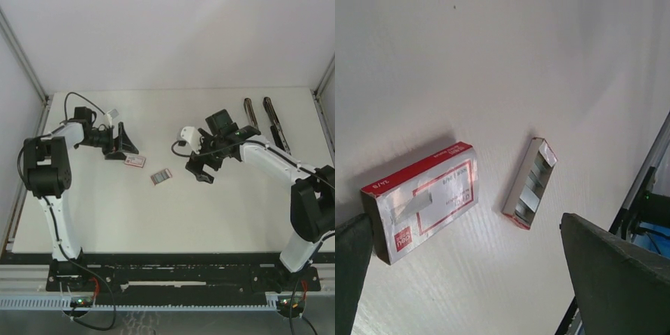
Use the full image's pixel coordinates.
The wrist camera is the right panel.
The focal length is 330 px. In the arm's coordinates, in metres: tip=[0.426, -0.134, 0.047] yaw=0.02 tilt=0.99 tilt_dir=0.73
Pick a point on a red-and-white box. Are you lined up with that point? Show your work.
Red-and-white box: at (423, 200)
Going straight down, the gripper lands at: (424, 207)
Error right in the picture ≈ -0.001 m
Error up in the picture ≈ 0.004 m
Picture right, in the arm's axes = (cos(yaw), sin(yaw)) = (cos(0.02), sin(0.02)) = (1.000, 0.020)
Picture up, in the arm's axes = (-sin(yaw), cos(yaw)) = (-0.020, 1.000)
Move = error right × picture right + error up × picture up = -0.001 × (1.000, 0.020) + 0.004 × (-0.020, 1.000) = (-0.001, 0.004) m
Goal = tip + move = (0.426, -0.134) + (-0.001, 0.004) = (0.425, -0.130) m
Distance to move = √((-0.001)² + 0.004²) = 0.004 m
Lined up (within 0.02 m)? 0.004 < 0.02, so yes
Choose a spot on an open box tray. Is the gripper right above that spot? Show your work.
Open box tray: at (530, 183)
Going straight down, the gripper lands at: (424, 207)
Error right in the picture ≈ 0.117 m
Error up in the picture ≈ -0.017 m (measured in the arm's xy plane; from this camera angle, the point appears above the landing spot)
Picture right, in the arm's axes = (cos(yaw), sin(yaw)) = (cos(0.02), sin(0.02)) = (1.000, 0.020)
Picture up, in the arm's axes = (-sin(yaw), cos(yaw)) = (-0.020, 1.000)
Move = error right × picture right + error up × picture up = 0.117 × (1.000, 0.020) + (-0.017) × (-0.020, 1.000) = (0.117, -0.015) m
Goal = tip + move = (0.426, -0.134) + (0.117, -0.015) = (0.543, -0.149) m
Distance to move = √(0.117² + (-0.015)²) = 0.118 m
Lined up (within 0.02 m)? 0.118 ≥ 0.02, so no
